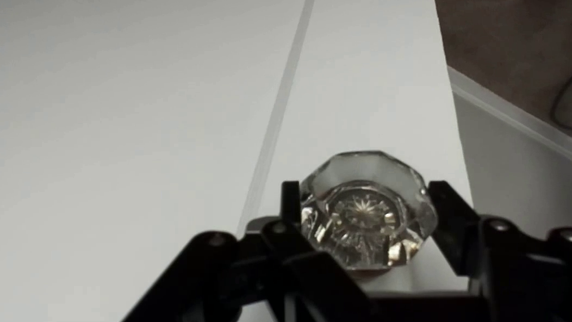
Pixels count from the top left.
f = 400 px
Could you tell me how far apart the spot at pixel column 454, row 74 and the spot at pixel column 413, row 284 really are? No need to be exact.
41 in
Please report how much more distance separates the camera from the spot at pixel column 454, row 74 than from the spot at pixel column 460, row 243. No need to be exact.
38 in
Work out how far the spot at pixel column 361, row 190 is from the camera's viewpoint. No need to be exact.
6 in
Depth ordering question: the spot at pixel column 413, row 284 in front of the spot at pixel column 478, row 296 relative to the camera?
no
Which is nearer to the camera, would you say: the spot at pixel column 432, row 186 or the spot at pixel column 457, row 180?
the spot at pixel column 432, row 186
